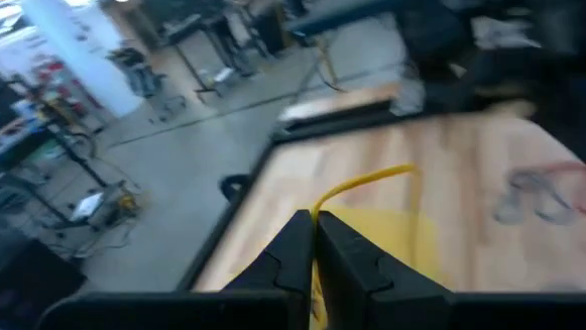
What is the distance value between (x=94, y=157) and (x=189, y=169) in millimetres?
1950

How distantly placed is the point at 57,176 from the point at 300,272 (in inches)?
206.99

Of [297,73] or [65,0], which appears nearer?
[297,73]

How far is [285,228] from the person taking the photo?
0.295 ft

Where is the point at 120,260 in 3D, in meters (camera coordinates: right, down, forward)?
(-1.267, 0.703, 2.344)

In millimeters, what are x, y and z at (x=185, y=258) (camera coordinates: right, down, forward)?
(-681, 591, 2032)

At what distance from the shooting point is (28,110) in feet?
8.56

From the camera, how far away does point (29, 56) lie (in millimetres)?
4354

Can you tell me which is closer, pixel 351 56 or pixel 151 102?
pixel 351 56

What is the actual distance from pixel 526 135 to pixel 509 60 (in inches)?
11.89

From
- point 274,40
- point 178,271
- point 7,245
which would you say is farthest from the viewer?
point 274,40

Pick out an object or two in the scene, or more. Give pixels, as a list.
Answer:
- yellow rubber band [360,181]
- bin [392,246]

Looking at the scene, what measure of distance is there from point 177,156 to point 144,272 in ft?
4.88

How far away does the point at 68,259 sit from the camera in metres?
2.54

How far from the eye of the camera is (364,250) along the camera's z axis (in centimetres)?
7.6

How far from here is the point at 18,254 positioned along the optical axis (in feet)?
6.69

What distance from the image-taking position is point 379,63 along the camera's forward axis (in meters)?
2.73

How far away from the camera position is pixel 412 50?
1.672 ft
